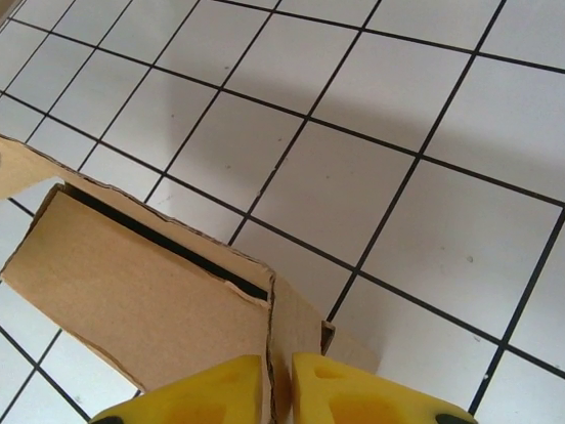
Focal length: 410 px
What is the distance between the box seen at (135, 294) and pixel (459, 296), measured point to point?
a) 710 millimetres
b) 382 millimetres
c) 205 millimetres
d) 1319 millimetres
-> c)
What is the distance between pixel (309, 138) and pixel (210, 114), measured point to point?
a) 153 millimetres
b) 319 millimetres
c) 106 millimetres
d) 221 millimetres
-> c)
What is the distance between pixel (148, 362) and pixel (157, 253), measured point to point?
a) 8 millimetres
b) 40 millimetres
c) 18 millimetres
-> b)
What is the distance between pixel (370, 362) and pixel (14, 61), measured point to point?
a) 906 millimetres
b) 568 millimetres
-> b)
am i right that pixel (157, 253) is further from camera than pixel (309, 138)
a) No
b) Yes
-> a)
